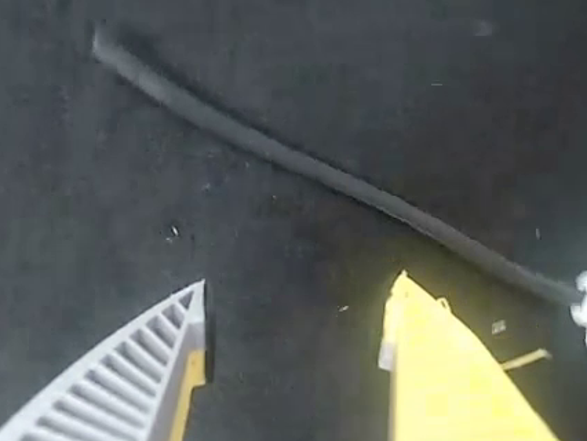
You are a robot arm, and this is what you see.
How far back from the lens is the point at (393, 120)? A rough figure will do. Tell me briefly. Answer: Looks like 15 cm.
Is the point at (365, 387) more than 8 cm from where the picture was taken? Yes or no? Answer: yes
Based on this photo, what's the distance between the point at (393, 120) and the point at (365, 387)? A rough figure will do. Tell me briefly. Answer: approx 7 cm
